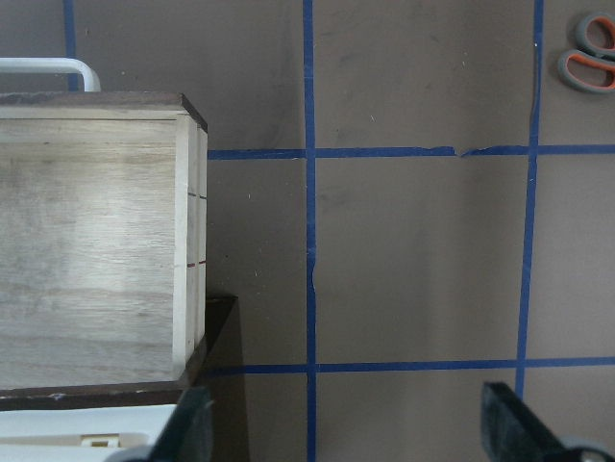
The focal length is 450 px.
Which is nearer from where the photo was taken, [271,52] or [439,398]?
[271,52]

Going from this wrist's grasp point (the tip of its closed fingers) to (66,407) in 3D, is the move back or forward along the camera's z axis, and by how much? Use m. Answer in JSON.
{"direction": "forward", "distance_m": 0.115}

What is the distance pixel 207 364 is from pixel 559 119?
1.401 feet

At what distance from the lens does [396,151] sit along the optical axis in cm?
47.2

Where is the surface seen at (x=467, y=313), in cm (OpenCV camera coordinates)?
(17.7, 9.0, 49.7)

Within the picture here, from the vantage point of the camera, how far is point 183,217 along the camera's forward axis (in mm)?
317

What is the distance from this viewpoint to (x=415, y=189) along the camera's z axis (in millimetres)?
478

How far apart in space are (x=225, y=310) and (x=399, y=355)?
0.669 feet

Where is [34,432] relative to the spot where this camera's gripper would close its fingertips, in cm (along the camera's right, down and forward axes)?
(-17.5, 6.1, 10.3)

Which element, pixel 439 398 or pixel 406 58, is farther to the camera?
pixel 439 398

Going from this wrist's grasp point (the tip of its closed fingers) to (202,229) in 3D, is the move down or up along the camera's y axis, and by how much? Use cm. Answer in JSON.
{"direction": "up", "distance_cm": 6.0}

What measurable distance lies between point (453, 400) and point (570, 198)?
259 millimetres

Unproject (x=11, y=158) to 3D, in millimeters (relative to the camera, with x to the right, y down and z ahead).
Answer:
(-243, -61, 363)

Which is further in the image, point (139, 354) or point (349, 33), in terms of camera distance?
point (349, 33)

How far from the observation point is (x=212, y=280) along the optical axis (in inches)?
19.17

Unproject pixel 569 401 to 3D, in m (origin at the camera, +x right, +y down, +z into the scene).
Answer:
(0.301, 0.195, 0.513)

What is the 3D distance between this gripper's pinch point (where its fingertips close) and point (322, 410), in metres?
0.38

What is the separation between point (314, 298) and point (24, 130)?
0.31 metres

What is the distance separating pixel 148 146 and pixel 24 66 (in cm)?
10.4

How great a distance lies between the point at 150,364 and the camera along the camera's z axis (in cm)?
36.3

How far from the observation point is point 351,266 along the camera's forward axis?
488 millimetres

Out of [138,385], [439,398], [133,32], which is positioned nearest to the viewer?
[138,385]

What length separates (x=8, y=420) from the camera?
0.27 m

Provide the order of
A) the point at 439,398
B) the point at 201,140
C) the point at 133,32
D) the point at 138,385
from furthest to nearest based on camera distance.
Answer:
the point at 439,398, the point at 133,32, the point at 201,140, the point at 138,385

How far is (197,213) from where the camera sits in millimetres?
346

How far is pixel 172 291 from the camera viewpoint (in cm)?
36.4

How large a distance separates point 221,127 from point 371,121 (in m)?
0.16
